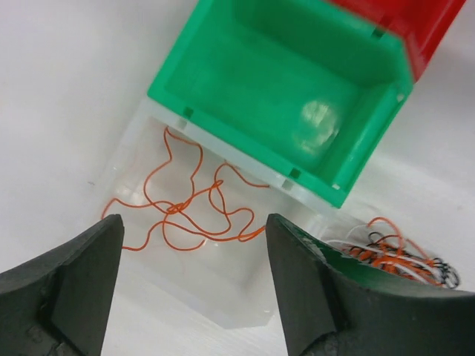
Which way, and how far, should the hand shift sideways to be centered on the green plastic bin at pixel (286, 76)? right by 8.6 cm
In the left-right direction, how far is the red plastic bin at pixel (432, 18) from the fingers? right by 18.8 cm
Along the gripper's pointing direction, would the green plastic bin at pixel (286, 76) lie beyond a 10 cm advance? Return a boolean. true
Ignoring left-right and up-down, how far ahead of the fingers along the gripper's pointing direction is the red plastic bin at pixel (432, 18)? approx. 17.5 cm
